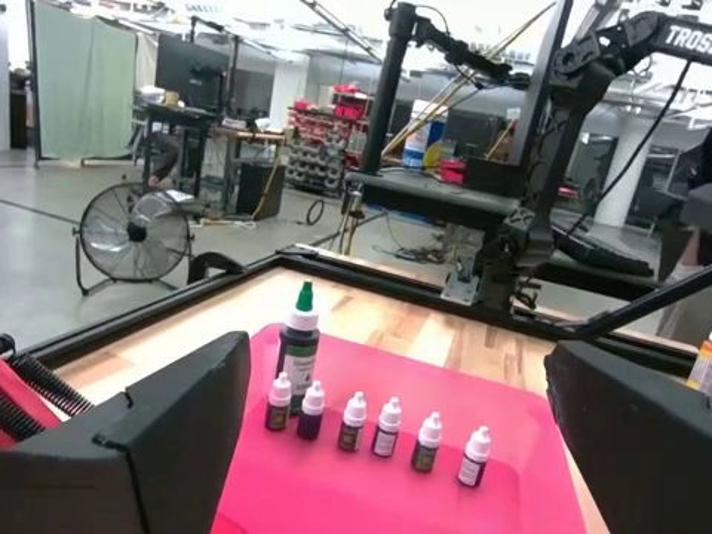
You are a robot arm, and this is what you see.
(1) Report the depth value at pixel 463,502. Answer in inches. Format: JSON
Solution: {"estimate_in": 15.0}
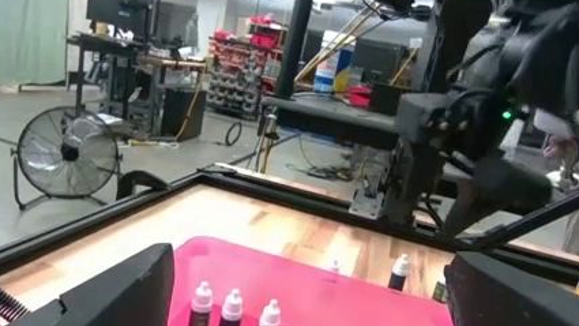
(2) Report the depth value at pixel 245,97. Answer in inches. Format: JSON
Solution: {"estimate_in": 187.0}
